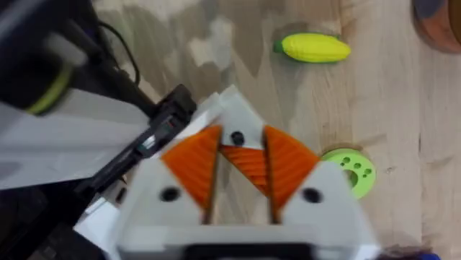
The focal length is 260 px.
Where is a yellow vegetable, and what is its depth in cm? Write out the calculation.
Position in the image: (318, 48)
Endpoints: (274, 48), (349, 48)
Span in pixels = 349 - 274 = 75 px
True span: about 8.9 cm
Depth = focal length * true span / span in pixels = 260 * 8.9 / 75 = 30.9 cm
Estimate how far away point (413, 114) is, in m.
0.356
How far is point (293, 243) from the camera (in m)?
0.092
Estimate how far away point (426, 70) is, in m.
0.335
